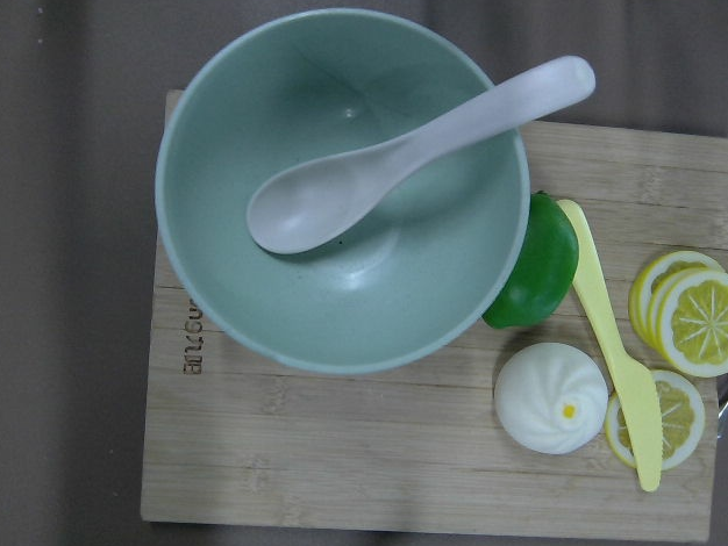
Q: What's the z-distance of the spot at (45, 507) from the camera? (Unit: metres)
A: 0.304 metres
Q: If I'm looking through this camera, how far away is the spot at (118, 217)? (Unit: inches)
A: 12.0 inches
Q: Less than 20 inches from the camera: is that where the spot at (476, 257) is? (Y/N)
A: Y
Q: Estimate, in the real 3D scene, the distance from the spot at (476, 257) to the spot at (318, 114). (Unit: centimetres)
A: 9.5 centimetres
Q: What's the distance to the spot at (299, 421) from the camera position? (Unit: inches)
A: 11.8 inches
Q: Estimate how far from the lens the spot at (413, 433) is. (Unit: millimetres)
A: 303 millimetres
